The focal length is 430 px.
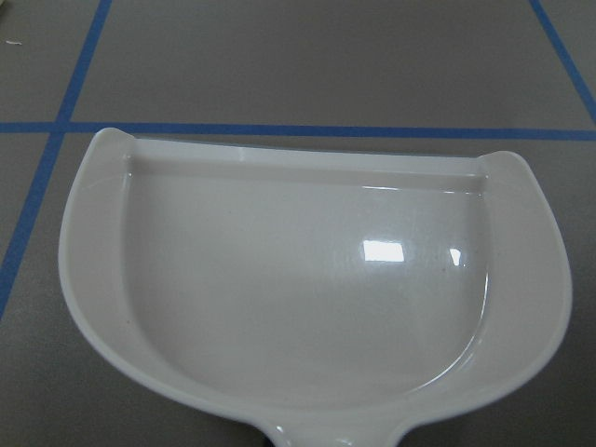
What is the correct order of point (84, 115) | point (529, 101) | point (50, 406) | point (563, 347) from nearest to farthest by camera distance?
1. point (50, 406)
2. point (563, 347)
3. point (84, 115)
4. point (529, 101)

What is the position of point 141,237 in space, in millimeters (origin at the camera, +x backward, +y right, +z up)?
(-253, -92, -6)

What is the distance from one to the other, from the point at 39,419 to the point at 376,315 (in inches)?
6.82

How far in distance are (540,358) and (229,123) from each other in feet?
0.776

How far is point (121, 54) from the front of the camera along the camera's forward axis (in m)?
0.344

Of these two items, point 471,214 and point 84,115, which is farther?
point 84,115

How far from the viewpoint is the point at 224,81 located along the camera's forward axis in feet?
1.089

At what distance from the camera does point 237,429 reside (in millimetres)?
205

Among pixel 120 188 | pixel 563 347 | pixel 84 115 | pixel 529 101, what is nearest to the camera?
pixel 563 347

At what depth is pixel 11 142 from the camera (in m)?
0.294

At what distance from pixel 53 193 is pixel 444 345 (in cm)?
25.0

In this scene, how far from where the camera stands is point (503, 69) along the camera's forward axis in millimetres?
354

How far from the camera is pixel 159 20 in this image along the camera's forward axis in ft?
1.211

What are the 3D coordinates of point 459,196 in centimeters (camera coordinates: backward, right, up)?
(-27.5, 10.2, 1.8)

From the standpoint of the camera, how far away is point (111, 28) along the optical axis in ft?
1.185

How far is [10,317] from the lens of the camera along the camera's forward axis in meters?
0.230

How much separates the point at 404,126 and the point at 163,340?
0.217 metres

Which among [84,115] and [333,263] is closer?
[333,263]

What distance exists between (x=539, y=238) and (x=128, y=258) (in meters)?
0.233

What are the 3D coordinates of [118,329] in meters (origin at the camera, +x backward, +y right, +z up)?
(-0.214, -0.089, -0.051)

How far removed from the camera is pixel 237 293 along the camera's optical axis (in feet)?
0.779

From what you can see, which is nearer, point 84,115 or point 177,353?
point 177,353

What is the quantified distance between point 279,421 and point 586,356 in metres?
0.171
